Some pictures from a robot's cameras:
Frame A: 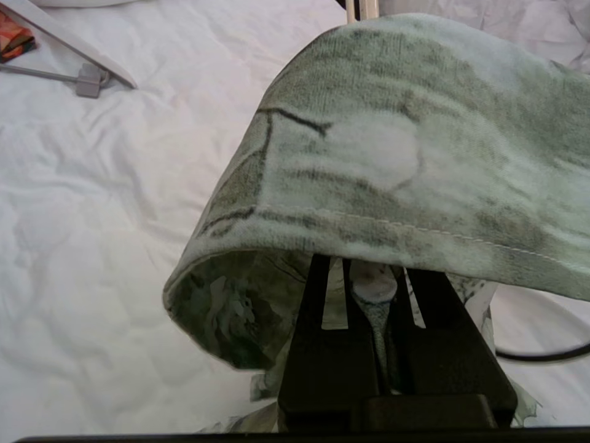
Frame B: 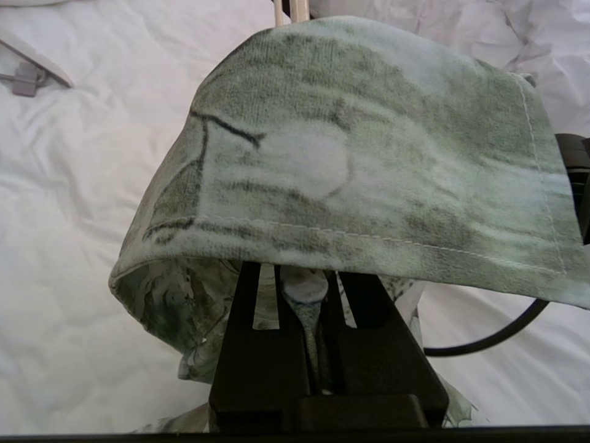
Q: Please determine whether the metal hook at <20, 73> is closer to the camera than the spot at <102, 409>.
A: No
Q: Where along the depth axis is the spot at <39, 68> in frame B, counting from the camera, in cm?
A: Approximately 55.9 cm
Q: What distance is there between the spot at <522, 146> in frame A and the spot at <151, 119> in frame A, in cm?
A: Approximately 54.9 cm
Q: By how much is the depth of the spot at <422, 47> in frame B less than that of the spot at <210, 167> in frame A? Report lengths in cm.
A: 40.2 cm
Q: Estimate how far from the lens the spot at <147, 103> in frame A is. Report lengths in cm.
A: Approximately 58.5 cm
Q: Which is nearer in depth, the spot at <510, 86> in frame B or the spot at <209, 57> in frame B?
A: The spot at <510, 86> in frame B
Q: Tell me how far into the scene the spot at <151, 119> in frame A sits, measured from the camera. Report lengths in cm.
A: Approximately 56.5 cm
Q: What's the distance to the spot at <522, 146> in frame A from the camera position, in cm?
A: Approximately 9.2 cm
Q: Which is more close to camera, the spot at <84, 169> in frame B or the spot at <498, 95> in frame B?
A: The spot at <498, 95> in frame B
